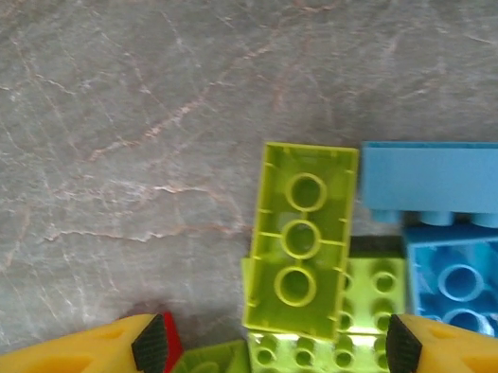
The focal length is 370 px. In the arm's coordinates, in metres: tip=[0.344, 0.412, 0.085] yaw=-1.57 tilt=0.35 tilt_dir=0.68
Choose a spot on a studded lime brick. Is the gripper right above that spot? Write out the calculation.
Studded lime brick: at (346, 370)
Spot straight below the gripper: (298, 277)
Offset right in the image ≈ 0.018 m
Offset up in the image ≈ -0.048 m
Image right, in the arm's axes = (cos(yaw), sin(yaw)) = (cos(-1.57), sin(-1.57)) = (0.001, -1.000)
Image up, in the arm's axes = (-sin(yaw), cos(yaw)) = (1.000, 0.001)
Move = offset right × image right + offset up × image up = 0.018 × (0.001, -1.000) + (-0.048) × (1.000, 0.001) = (-0.048, -0.018) m
New position = tip + move = (0.344, 0.412) + (-0.048, -0.018) = (0.296, 0.394) m
Length of the move = √((-0.048)² + (-0.018)²) = 0.051 m
Lined up (within 0.02 m)? 0.051 ≥ 0.02, so no
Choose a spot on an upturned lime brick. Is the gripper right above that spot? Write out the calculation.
Upturned lime brick: at (301, 238)
Spot straight below the gripper: (298, 277)
Offset right in the image ≈ 0.000 m
Offset up in the image ≈ 0.012 m
Image right, in the arm's axes = (cos(yaw), sin(yaw)) = (cos(-1.57), sin(-1.57)) = (0.001, -1.000)
Image up, in the arm's axes = (-sin(yaw), cos(yaw)) = (1.000, 0.001)
Move = offset right × image right + offset up × image up = 0.000 × (0.001, -1.000) + 0.012 × (1.000, 0.001) = (0.012, 0.000) m
New position = tip + move = (0.344, 0.412) + (0.012, 0.000) = (0.356, 0.412) m
Length of the move = √(0.012² + 0.000²) = 0.012 m
Lined up (within 0.02 m)? 0.012 < 0.02, so yes
